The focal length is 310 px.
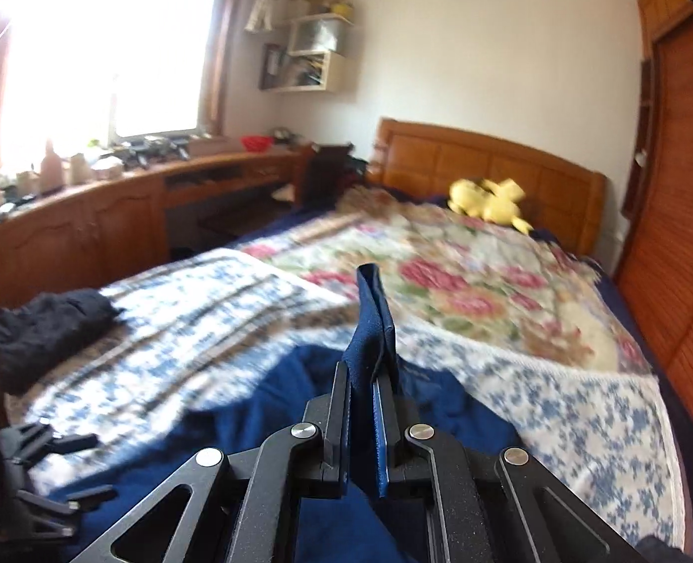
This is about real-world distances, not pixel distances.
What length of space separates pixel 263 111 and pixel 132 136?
1.01 m

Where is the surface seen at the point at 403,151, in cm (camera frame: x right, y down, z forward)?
(34.1, -79.9, 174.4)

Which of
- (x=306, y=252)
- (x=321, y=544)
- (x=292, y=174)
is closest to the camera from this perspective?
(x=321, y=544)

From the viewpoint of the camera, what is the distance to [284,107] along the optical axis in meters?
2.08

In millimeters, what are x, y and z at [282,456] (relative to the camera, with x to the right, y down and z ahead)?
(-16, 43, 67)

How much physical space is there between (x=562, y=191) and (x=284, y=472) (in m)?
1.88

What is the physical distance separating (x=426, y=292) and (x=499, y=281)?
0.34 m

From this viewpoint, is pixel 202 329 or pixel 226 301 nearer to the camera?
pixel 202 329

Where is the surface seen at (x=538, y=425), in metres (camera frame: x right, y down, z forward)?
(0.342, 0.257, 0.426)

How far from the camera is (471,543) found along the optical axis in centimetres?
4.0

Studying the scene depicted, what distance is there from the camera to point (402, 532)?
0.889 feet

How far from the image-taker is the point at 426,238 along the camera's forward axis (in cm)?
129.2

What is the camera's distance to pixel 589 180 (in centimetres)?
127.7

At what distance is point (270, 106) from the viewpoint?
1.99 metres

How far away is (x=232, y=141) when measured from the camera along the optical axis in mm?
1773

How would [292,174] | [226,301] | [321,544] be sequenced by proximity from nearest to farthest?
[321,544] < [226,301] < [292,174]

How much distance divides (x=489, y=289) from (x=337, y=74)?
1716 mm

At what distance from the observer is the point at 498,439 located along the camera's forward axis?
0.38 metres

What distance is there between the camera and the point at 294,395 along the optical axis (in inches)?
17.66

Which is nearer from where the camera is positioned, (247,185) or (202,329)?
(202,329)

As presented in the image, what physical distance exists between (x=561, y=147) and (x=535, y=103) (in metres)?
0.30

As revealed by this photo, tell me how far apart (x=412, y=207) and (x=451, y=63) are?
1.01m

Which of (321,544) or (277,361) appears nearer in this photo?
(321,544)
